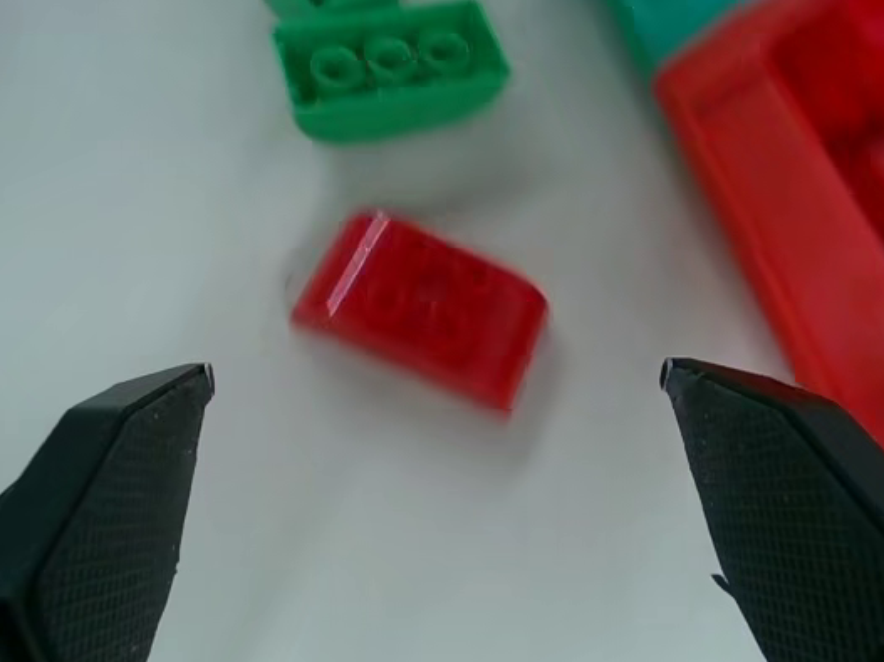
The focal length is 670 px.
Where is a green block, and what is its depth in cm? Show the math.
Location: (373, 76)
Edge pixels: (288, 86), (502, 56)
Size in the image = √((502 - 288)² + (86 - 56)²) = 216 px
Actual size ≈ 6.1 cm
Distance = focal length × actual size / size in the image = 670 × 6.1 / 216 = 18.9 cm
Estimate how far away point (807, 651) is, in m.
0.07
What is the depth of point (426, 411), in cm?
17.1
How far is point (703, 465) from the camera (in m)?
0.09
